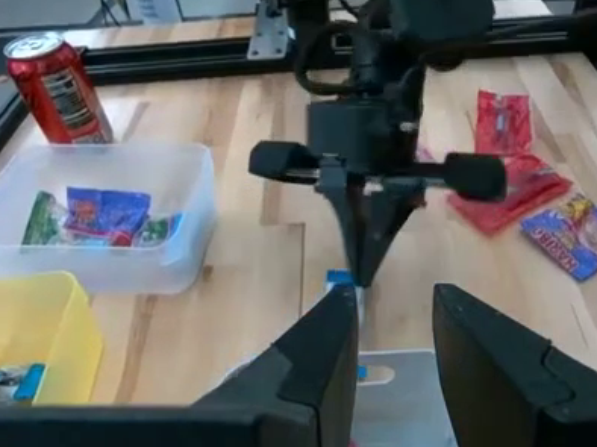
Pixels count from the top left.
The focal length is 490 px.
Measured against the purple-blue packet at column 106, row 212, the yellow bin at column 5, row 321 falls to the left in the image.
the on-screen vertical direction for getting the yellow bin at column 5, row 321 to the purple-blue packet is up
